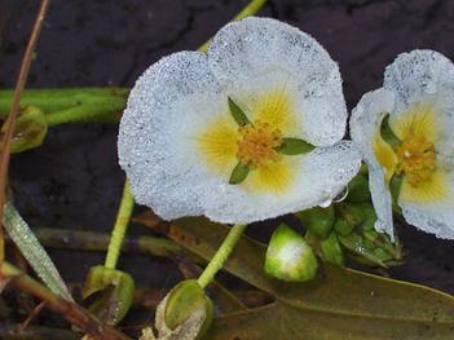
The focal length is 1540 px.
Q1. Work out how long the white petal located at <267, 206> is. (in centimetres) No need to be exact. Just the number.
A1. 2

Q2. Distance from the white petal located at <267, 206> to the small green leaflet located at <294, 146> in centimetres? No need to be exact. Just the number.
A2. 1

